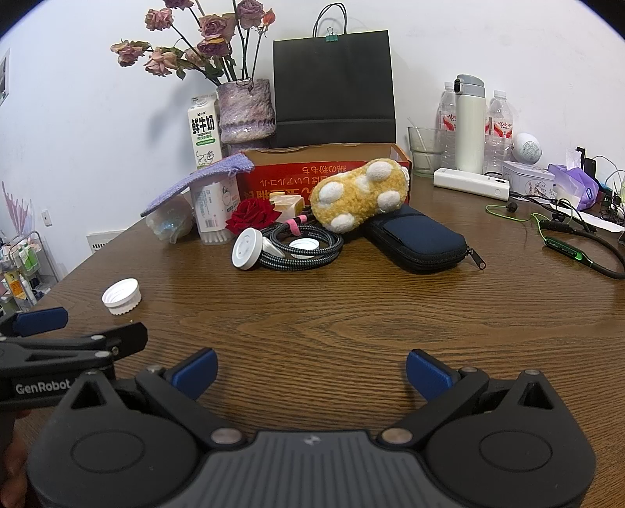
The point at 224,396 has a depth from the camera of 6 inches.
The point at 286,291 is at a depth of 10 inches.
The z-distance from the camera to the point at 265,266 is 11 inches.
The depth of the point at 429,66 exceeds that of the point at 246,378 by 13 inches.
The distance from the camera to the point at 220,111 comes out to 22 inches.
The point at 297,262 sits 10 inches from the camera.
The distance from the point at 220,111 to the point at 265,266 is 20 inches.
